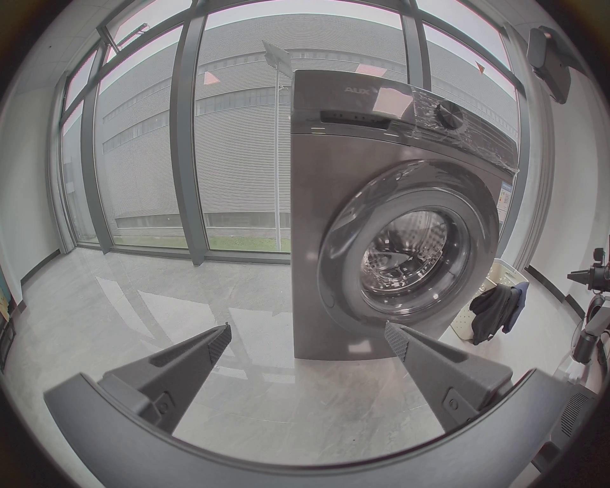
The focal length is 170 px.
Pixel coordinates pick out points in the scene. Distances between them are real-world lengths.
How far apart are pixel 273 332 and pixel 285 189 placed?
2.691 ft

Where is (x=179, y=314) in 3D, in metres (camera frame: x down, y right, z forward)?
(0.373, -0.660, 0.707)

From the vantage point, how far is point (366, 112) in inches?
8.42

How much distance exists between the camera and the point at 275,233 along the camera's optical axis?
1.16 meters

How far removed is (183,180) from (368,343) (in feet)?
4.30

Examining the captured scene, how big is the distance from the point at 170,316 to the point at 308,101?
104.6 cm

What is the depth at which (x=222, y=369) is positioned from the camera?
1.645 feet

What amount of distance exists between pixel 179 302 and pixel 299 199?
3.112 ft

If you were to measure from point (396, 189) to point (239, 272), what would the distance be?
1064 mm

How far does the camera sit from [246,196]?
3.442ft

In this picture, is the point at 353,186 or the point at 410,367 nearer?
the point at 410,367

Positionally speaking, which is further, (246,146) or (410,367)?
(246,146)

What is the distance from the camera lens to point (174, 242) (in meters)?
1.19

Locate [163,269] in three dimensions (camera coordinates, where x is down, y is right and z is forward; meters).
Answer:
(0.199, -1.098, 1.034)

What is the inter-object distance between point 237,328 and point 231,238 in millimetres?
713

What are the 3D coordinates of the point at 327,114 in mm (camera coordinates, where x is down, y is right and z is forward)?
(-211, 37, 226)

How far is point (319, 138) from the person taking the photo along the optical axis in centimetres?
24.7

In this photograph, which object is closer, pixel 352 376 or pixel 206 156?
pixel 352 376

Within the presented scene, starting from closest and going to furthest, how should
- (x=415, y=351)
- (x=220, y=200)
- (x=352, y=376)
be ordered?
(x=415, y=351) < (x=352, y=376) < (x=220, y=200)

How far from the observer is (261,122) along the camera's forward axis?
0.84 metres

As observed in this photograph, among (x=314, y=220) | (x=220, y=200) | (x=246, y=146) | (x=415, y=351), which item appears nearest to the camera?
(x=415, y=351)

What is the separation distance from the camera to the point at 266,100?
77.5 cm

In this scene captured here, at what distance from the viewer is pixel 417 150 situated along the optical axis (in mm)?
238
